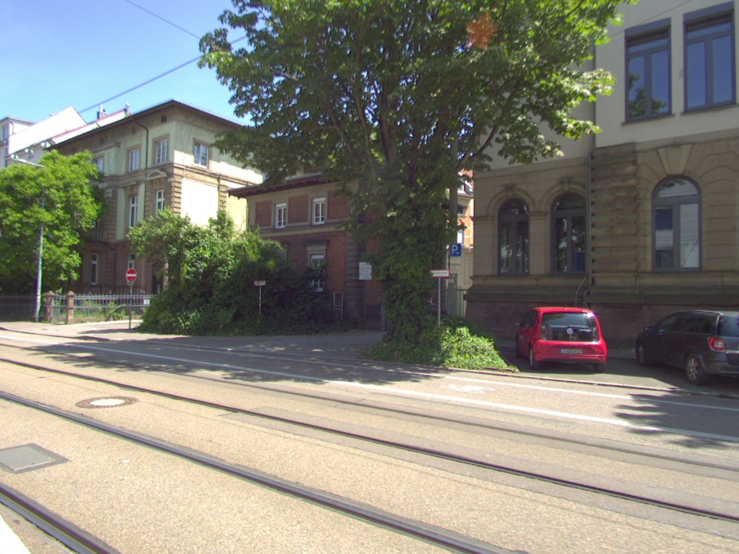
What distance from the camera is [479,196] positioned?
20.4 meters

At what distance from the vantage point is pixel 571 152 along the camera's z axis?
60.9ft

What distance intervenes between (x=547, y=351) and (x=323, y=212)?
15111 millimetres

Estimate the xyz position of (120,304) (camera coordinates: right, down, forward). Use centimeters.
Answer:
(-1690, 180, 3335)

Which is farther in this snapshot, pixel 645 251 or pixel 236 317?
pixel 236 317

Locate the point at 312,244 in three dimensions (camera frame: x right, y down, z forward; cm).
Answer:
(-285, -155, 2506)

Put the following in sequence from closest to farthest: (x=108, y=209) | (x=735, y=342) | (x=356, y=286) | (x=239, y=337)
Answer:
(x=735, y=342)
(x=239, y=337)
(x=356, y=286)
(x=108, y=209)

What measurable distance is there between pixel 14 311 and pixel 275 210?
17757 mm

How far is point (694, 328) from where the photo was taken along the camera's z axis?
35.7ft

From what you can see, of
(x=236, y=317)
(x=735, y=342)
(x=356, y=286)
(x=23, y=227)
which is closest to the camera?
(x=735, y=342)

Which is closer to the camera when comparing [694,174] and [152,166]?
[694,174]

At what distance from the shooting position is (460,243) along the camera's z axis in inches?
657

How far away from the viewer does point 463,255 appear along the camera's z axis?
1659 cm

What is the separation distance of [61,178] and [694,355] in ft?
106

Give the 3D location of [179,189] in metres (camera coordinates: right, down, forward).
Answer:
(-11.92, -5.35, 30.84)

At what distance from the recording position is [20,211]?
27003 mm

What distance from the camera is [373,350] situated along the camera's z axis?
45.7 feet

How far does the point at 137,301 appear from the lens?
106 ft

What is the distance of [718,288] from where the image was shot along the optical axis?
50.4 feet

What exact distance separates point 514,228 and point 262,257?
433 inches

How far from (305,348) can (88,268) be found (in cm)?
2458

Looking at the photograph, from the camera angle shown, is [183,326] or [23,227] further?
[23,227]

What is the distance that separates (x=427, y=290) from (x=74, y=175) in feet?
82.0
